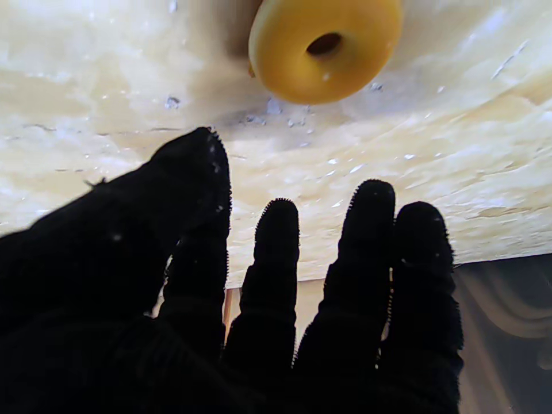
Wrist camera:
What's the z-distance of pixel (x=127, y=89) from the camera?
About 4.8 in.

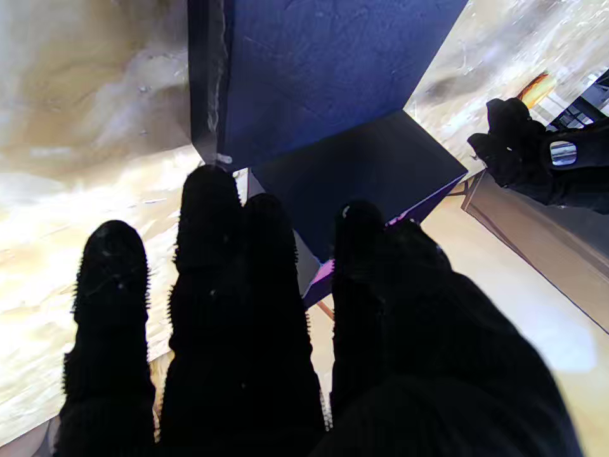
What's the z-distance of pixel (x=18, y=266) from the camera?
About 6.5 in.

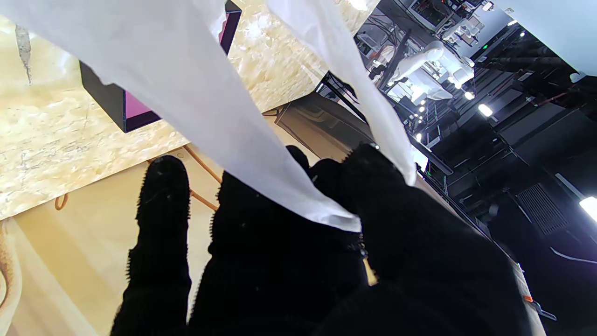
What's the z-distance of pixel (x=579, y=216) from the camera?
About 86.0 in.

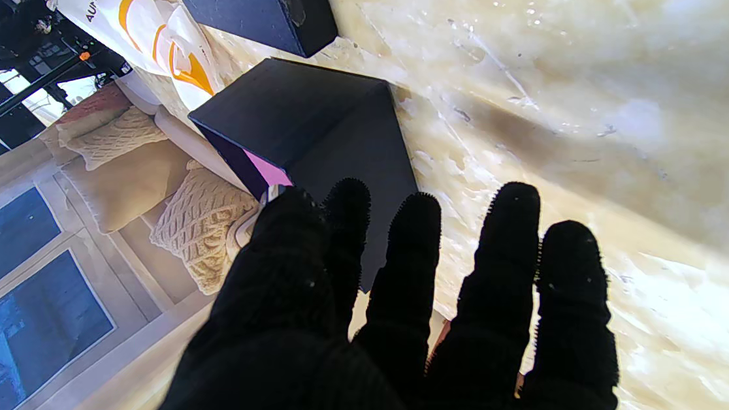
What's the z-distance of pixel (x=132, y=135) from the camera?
About 33.3 in.

